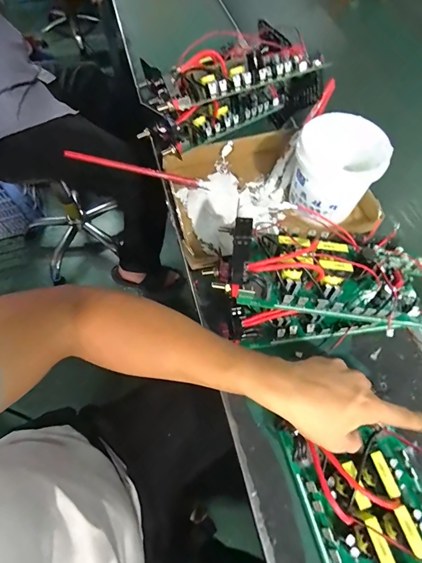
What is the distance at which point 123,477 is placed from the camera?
0.484m

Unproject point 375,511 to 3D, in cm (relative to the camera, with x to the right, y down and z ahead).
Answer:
(16.6, 23.2, 32.7)

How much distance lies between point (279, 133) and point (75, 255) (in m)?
1.009

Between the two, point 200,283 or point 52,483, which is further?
point 200,283

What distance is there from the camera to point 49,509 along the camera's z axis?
306 mm

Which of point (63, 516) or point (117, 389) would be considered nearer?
point (63, 516)

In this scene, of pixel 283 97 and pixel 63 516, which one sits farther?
pixel 283 97

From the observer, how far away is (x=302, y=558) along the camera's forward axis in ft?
1.088

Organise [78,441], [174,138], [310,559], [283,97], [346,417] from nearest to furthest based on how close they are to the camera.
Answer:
[346,417], [310,559], [78,441], [174,138], [283,97]

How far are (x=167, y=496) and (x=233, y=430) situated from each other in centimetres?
23.3

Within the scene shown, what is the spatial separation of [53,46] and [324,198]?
2389 mm

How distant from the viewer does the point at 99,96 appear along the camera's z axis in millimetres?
1178

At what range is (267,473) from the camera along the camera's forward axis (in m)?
0.365

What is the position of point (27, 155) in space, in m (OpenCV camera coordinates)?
(-0.483, -0.334, 0.855)

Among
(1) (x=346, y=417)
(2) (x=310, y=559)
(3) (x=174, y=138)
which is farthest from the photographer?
(3) (x=174, y=138)

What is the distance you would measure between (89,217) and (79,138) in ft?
1.453

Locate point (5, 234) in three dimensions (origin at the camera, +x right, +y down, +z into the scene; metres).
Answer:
(-0.859, -0.196, 1.357)

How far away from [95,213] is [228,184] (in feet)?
2.892

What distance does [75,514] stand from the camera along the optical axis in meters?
0.329

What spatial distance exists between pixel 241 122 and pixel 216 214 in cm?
17.8

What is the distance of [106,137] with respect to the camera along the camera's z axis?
2.980ft

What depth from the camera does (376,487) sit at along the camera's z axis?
331 millimetres

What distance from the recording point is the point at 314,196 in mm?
480
